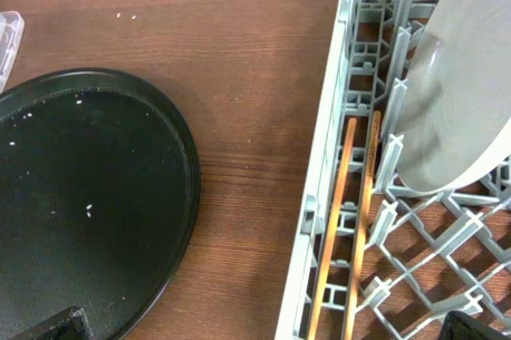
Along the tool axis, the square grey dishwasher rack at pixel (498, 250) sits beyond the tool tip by 0.18 m.
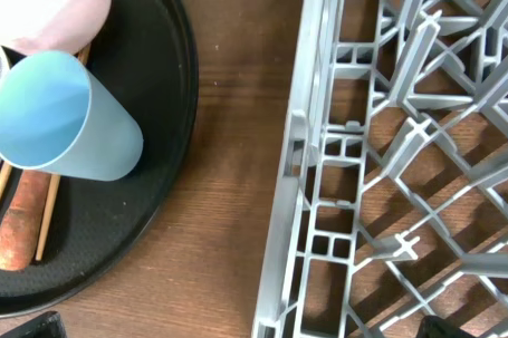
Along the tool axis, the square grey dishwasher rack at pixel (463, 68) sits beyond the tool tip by 0.17 m.
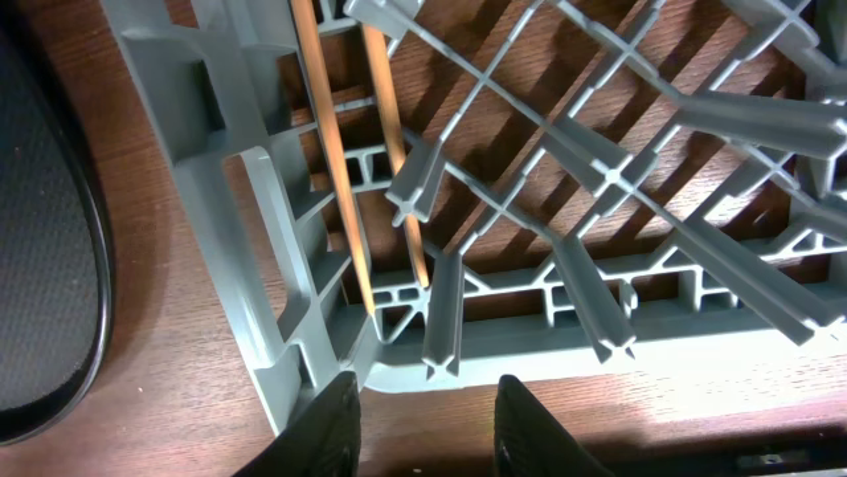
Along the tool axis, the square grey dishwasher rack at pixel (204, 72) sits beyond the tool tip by 0.06 m.
